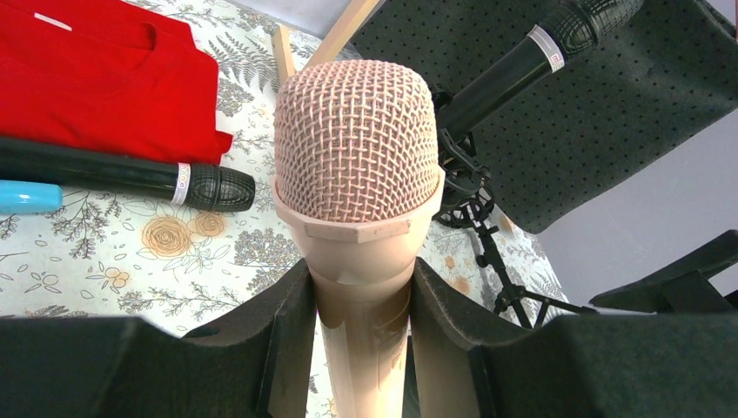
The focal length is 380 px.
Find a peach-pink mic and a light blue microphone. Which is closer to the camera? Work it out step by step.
Peach-pink mic: pixel (357, 182), depth ≈ 8.8 cm
Light blue microphone: pixel (26, 198), depth ≈ 25.8 cm
Comparison: 8.8 < 25.8
Answer: peach-pink mic
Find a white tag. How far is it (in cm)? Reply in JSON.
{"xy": [55, 22], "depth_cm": 33.1}
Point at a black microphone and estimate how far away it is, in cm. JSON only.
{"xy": [204, 186], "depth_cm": 32.9}
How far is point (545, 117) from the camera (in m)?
0.569
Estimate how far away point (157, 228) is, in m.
0.326
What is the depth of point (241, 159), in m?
0.417
